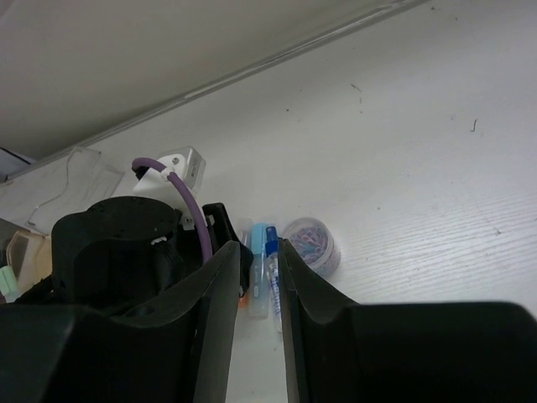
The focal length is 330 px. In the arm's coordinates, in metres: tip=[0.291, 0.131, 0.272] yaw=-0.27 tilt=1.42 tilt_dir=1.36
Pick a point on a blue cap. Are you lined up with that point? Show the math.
Blue cap: at (271, 247)
Where the gripper would land, going straight down: (357, 333)
Offset right in the picture ≈ -0.085 m
Offset up in the picture ≈ 0.101 m
Picture right, in the arm's axes = (cos(yaw), sin(yaw)) = (cos(-0.27), sin(-0.27)) = (0.964, -0.267)
Picture up, in the arm's axes = (-sin(yaw), cos(yaw)) = (0.267, 0.964)
Move = offset right × picture right + offset up × picture up = -0.085 × (0.964, -0.267) + 0.101 × (0.267, 0.964) = (-0.055, 0.120) m
Goal = tip + move = (0.291, 0.131) + (-0.055, 0.120) = (0.236, 0.251) m
Distance to move = √((-0.055)² + 0.120²) = 0.132 m
Lined up (within 0.02 m)? 0.132 ≥ 0.02, so no
